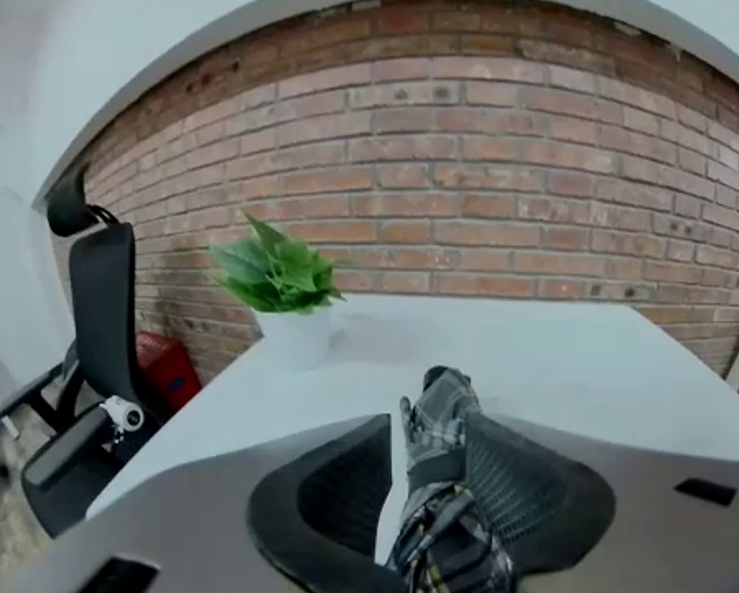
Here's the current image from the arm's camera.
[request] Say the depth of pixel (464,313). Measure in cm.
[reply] 49.5
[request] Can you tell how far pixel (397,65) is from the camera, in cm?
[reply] 42.9
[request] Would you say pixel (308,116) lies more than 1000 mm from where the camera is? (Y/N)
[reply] N
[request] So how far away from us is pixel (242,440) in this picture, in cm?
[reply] 26.1
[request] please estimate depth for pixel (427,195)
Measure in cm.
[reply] 51.5
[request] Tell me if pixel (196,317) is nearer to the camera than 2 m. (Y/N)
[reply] Y
